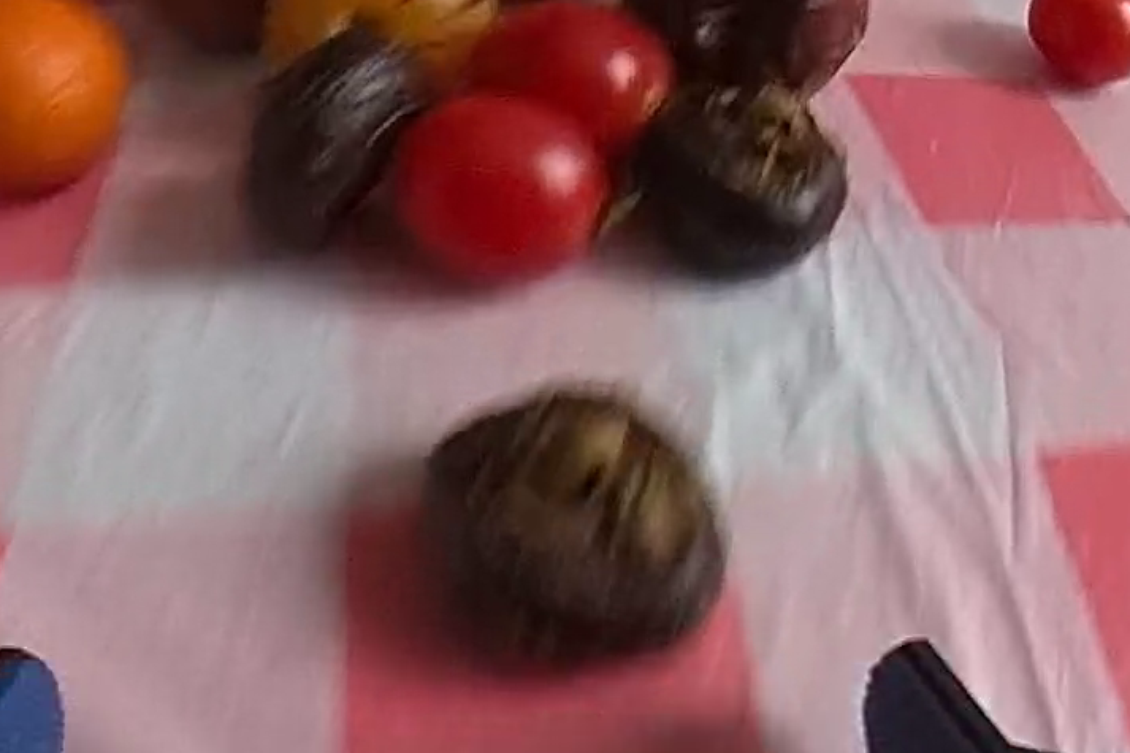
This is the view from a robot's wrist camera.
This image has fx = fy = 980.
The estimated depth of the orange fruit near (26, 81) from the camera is eighteen centimetres.
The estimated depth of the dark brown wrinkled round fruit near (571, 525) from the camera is twelve centimetres.
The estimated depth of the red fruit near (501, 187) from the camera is sixteen centimetres.
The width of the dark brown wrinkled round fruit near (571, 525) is four centimetres.
